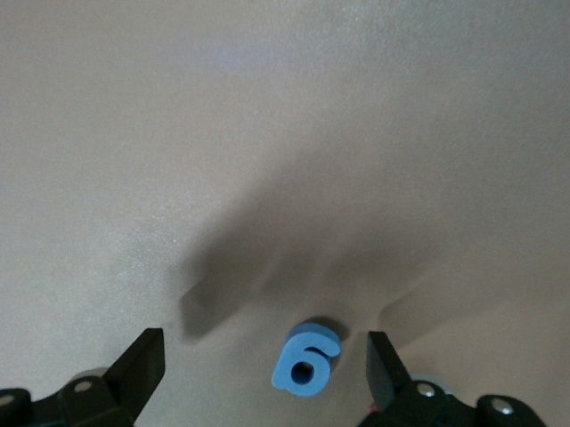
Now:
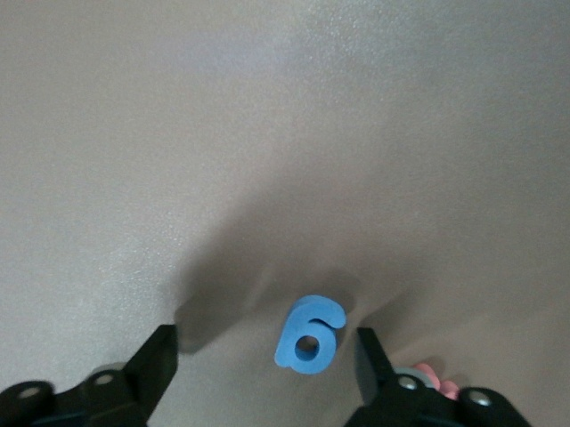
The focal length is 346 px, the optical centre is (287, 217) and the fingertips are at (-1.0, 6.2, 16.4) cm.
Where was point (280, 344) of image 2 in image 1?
[277, 368]
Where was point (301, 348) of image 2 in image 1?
[298, 371]
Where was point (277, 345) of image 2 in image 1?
[275, 367]
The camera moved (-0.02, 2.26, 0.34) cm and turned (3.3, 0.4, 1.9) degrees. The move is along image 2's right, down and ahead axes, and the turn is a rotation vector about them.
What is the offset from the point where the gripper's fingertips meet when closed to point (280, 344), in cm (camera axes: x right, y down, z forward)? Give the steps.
In image 1: (277, 368)
Lens distortion: small
With the camera's turn undone = (277, 368) rotated by (-3.3, -0.4, -1.9) degrees = (280, 393)
Disparity in y = 393 − 344 = 49 px
Pixels from centre = 393 − 217 = 176 px
Depth = (focal length × move down − pixels from centre × move ahead) ÷ disparity = (346 × 2.26 − 176 × 0.34) ÷ 49 = (781.96 − 59.84) ÷ 49 = 722.12 ÷ 49 = 14.7 cm
Right of the camera = (x − centre x) × depth ÷ focal length = (280 − 287) × 14.7 ÷ 346 = -0.3 cm
Down from the camera = (y − centre y) × depth ÷ focal length = (344 − 217) × 14.7 ÷ 346 = 5.4 cm
Offset = (right, down, depth) − fingertips = (-0.3, 5.4, 14.7) − (-1.0, 6.2, 16.4) = (0.7, -0.8, -1.7) cm
Would the fingertips close on that exact spot? yes
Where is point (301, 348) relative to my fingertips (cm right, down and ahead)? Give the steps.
In image 1: (298, 371)
Lens distortion: small
With the camera's turn undone = (298, 371) rotated by (-3.3, -0.4, -1.9) degrees = (301, 395)
Disparity in y = 395 − 348 = 47 px
Pixels from centre = 395 − 217 = 178 px
Depth = (focal length × move down − pixels from centre × move ahead) ÷ disparity = (346 × 2.26 − 178 × 0.34) ÷ 47 = (781.96 − 60.52) ÷ 47 = 721.44 ÷ 47 = 15.3 cm
Right of the camera = (x − centre x) × depth ÷ focal length = (301 − 287) × 15.3 ÷ 346 = 0.6 cm
Down from the camera = (y − centre y) × depth ÷ focal length = (348 − 217) × 15.3 ÷ 346 = 5.8 cm
Offset = (right, down, depth) − fingertips = (0.6, 5.8, 15.3) − (-1.0, 6.2, 16.4) = (1.6, -0.4, -1.1) cm
Would the fingertips close on that exact spot? yes
